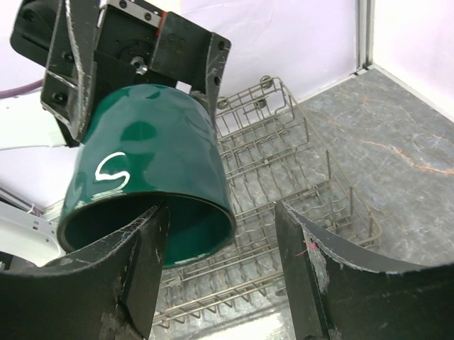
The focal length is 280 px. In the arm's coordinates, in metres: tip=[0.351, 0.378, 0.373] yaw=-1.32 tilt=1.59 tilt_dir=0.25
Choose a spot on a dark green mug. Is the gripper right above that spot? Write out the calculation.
Dark green mug: at (149, 152)
Going straight down, the gripper lands at: (222, 209)
Gap right in the picture ≈ -0.019 m
Gap up in the picture ≈ 0.005 m
Picture right, in the arm's axes = (cos(yaw), sin(yaw)) = (cos(-1.32), sin(-1.32)) = (0.248, -0.969)
Picture up, in the arm's axes = (-sin(yaw), cos(yaw)) = (0.969, 0.248)
Move = gap right × picture right + gap up × picture up = -0.019 × (0.248, -0.969) + 0.005 × (0.969, 0.248) = (0.000, 0.020) m
Goal = tip + move = (0.351, 0.378) + (0.000, 0.020) = (0.351, 0.398) m
Distance to move = √(0.000² + 0.020²) = 0.02000 m
Lined up (within 0.02 m)? 0.02000 ≥ 0.02, so no
